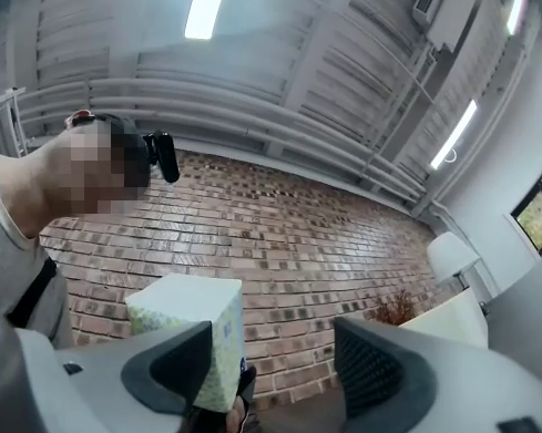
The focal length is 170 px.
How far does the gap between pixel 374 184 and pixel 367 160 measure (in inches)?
18.46

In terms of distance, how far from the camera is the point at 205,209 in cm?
84.6

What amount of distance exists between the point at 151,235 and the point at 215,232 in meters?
0.286

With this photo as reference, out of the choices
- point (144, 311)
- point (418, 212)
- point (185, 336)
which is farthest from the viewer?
point (418, 212)

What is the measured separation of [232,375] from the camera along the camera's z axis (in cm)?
10.7

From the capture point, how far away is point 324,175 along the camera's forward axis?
1.934 m

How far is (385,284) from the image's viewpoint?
3.012ft

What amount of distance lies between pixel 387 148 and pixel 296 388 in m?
2.736

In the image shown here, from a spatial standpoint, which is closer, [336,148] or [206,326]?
[206,326]

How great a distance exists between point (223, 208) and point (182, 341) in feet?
2.872

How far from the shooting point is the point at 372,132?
1.928 m

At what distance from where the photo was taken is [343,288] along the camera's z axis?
770mm

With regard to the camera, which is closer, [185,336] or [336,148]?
[185,336]

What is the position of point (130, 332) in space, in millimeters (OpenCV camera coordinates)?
(-429, 334, 338)

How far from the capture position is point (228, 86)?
1.388 m

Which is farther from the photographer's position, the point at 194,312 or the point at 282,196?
the point at 282,196

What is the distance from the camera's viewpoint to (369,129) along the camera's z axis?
75.27 inches

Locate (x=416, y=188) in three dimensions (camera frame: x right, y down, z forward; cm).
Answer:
(241.0, -53.7, 230.3)

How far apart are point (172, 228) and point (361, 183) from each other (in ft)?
7.869

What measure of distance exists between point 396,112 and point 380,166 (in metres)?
0.737

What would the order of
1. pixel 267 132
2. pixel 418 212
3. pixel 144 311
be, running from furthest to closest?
pixel 418 212 → pixel 267 132 → pixel 144 311

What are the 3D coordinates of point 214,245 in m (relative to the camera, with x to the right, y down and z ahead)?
(-0.248, 0.122, 0.701)

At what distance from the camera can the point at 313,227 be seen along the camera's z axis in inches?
42.01
